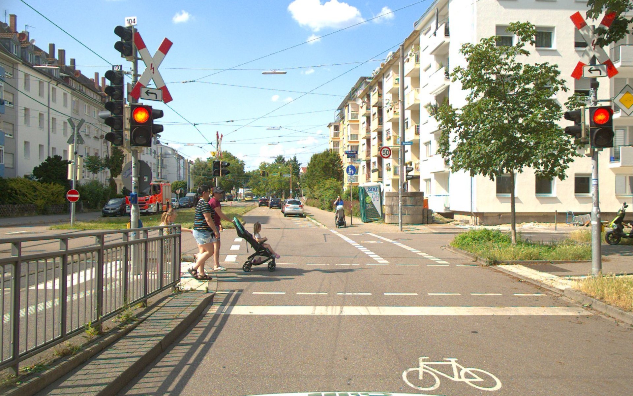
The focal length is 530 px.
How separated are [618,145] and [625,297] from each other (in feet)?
105

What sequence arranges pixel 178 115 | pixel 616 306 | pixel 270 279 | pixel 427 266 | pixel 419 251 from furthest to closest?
pixel 419 251 → pixel 427 266 → pixel 178 115 → pixel 270 279 → pixel 616 306

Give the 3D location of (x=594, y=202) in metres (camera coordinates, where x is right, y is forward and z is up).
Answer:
(16.33, 31.86, -0.43)

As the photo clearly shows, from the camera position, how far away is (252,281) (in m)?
9.59

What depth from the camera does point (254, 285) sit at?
29.7 feet

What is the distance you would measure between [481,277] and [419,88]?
34.9 metres

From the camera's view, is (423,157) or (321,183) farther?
(321,183)

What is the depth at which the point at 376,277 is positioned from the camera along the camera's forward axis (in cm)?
1000

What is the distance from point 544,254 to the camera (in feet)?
42.1

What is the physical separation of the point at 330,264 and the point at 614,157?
2844cm

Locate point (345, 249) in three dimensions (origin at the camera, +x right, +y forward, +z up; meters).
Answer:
(0.69, 15.84, -1.55)

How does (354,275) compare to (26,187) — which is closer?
(354,275)

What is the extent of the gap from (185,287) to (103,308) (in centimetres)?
334

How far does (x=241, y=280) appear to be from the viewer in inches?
379

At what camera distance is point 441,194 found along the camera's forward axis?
128 feet

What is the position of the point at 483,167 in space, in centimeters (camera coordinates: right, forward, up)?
(464, 1523, 75)

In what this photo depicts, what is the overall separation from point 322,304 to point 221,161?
65.8 feet

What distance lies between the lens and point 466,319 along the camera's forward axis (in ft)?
21.7

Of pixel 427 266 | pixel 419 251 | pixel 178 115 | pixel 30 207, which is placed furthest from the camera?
pixel 30 207

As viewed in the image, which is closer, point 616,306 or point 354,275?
point 616,306

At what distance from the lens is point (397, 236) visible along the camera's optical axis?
22.0 metres

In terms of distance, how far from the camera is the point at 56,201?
150ft

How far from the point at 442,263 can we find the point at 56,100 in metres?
59.0
